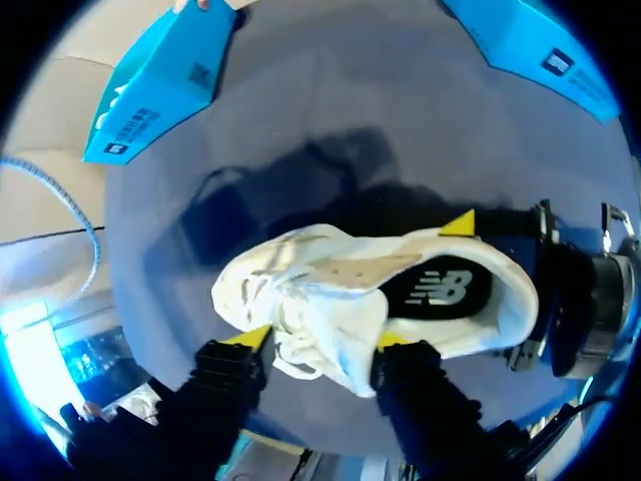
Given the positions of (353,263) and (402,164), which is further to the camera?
(402,164)

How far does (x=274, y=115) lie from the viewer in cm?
21.9

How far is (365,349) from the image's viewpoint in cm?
9.0

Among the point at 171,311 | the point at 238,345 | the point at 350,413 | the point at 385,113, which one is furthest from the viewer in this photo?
the point at 171,311

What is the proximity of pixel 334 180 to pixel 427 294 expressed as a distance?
0.14 m

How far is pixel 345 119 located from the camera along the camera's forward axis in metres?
0.20

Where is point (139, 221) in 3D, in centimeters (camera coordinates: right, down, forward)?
(-38.2, -5.0, 33.0)

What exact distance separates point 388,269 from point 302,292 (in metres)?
0.05

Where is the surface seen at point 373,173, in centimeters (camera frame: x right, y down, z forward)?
(5.3, -7.1, 19.7)

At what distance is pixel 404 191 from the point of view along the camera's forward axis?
19.0cm

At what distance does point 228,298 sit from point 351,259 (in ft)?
0.42

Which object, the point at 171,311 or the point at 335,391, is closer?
the point at 335,391

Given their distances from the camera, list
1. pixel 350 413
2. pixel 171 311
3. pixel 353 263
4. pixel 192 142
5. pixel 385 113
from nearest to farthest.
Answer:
pixel 353 263
pixel 385 113
pixel 350 413
pixel 192 142
pixel 171 311

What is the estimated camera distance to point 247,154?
0.768 feet

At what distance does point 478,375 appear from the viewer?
18.0 cm

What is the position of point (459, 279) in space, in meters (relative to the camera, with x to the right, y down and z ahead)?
(0.119, 0.029, 0.150)

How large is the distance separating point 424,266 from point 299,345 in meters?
0.12

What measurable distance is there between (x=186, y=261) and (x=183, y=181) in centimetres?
12.5

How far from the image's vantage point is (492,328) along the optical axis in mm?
102

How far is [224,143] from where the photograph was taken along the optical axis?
0.24 m

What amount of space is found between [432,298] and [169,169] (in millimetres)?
415

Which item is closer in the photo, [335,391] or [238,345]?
[238,345]

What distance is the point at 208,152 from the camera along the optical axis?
0.830ft
